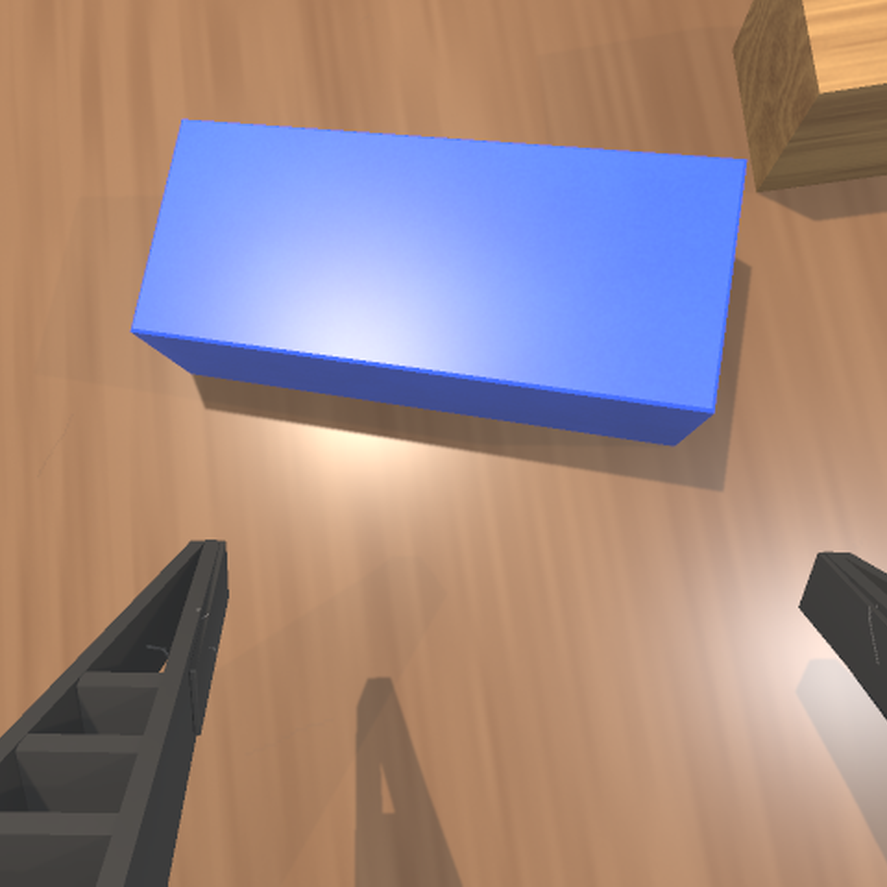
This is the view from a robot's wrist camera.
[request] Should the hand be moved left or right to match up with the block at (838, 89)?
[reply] The block at (838, 89)? right.
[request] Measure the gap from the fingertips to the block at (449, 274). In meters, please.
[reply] Distance is 0.056 meters.
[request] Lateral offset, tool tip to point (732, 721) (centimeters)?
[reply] It's 4.6 centimeters right.
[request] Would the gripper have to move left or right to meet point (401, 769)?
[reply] Looks like left.
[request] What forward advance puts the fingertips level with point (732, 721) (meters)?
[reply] Estimated 0.021 meters.
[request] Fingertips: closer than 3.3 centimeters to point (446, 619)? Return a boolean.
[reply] false
